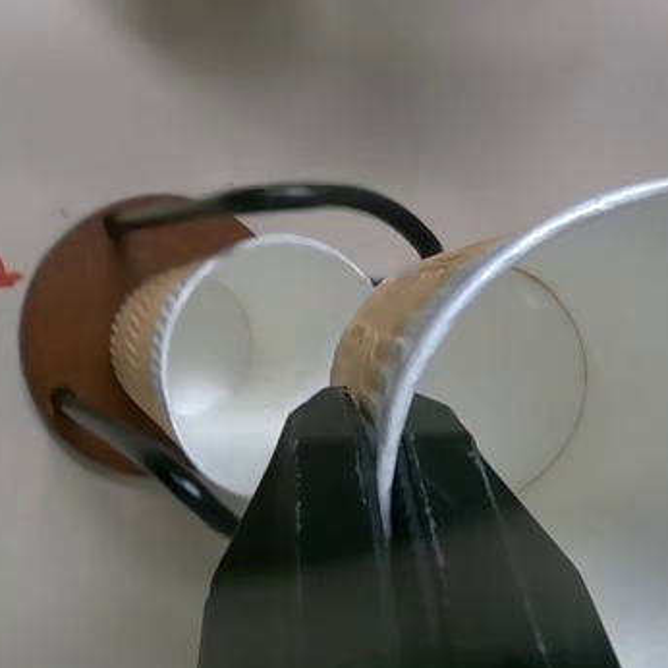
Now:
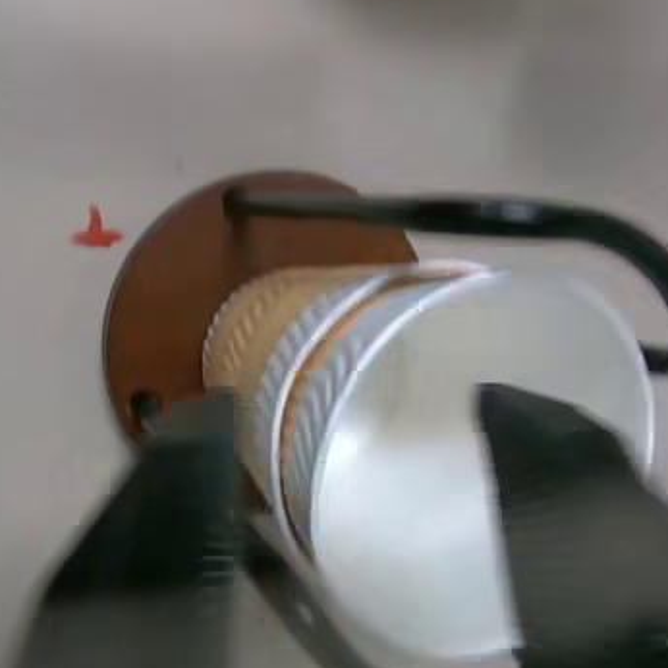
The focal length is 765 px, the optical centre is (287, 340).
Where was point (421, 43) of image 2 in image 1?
[242, 83]
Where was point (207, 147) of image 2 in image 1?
[81, 188]
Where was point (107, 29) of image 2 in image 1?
out of view
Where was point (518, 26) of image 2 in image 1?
[318, 59]
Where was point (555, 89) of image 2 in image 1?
[358, 105]
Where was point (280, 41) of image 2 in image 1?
[127, 97]
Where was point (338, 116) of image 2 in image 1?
[184, 150]
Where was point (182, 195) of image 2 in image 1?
[67, 229]
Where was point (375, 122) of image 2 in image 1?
[215, 150]
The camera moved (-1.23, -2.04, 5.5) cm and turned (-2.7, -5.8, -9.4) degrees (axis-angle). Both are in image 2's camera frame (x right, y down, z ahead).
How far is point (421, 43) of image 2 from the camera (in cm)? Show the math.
Same point in image 1: (242, 83)
Lens distortion: small
Corrected for the turn = (242, 83) rotated by (2.7, 5.8, 9.4) degrees = (365, 44)
Shift in x = 365 - 421 = -56 px
Pixels from centre = 365 - 287 = 78 px
Depth = (focal length · move right - pixels from centre · move ahead) / shift = (765 · (-1.23) - 78 · 5.5) / (-56) = (-940.95 - 429) / (-56) = -1369.95 / (-56) = 24.5 cm
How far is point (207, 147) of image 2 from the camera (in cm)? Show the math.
Same point in image 1: (81, 188)
Lens distortion: small
Corrected for the turn = (81, 188) rotated by (2.7, 5.8, 9.4) degrees = (190, 129)
Shift in y = 129 - 147 = -18 px
Pixels from centre = 129 - 340 = -211 px
Depth = (focal length · move down - pixels from centre · move ahead) / shift = (765 · (-2.04) - (-211) · 5.5) / (-18) = (-1560.6 - (-1160.5)) / (-18) = -400.1 / (-18) = 22.2 cm
